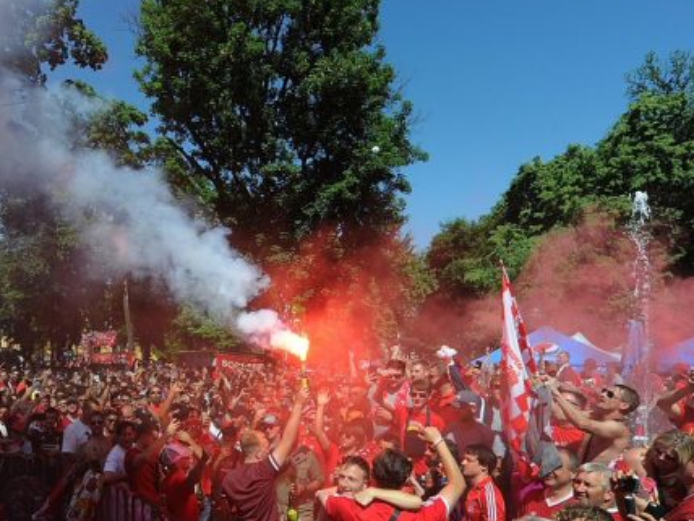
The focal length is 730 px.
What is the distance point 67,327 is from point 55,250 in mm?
23270

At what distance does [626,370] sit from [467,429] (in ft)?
31.7

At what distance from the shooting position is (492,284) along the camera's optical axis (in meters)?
41.9

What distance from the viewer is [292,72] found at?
23.4 metres

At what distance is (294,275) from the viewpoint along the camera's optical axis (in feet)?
73.7

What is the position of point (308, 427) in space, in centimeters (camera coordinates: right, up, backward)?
(-45, -191, -829)

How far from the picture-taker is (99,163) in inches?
745

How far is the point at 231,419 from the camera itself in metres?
8.92

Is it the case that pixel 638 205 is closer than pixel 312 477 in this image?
No

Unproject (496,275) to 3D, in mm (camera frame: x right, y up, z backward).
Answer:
(8056, -833, -41519)

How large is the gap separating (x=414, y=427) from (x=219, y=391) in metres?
8.86

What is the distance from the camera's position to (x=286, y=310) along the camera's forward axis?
22216 mm

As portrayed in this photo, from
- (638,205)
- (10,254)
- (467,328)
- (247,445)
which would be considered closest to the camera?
(247,445)

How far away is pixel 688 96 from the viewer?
134 ft

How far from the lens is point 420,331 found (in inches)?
2098

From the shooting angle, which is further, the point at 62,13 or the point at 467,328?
the point at 467,328

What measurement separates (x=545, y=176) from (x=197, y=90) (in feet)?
78.9

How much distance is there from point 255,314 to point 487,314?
85.3 ft

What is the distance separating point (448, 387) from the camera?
28.7ft

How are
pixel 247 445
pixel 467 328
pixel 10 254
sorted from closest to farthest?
pixel 247 445 → pixel 10 254 → pixel 467 328

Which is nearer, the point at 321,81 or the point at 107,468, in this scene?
the point at 107,468

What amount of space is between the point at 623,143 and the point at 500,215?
1402 centimetres

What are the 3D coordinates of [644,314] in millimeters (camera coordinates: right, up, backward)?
(9937, -1848, -26348)
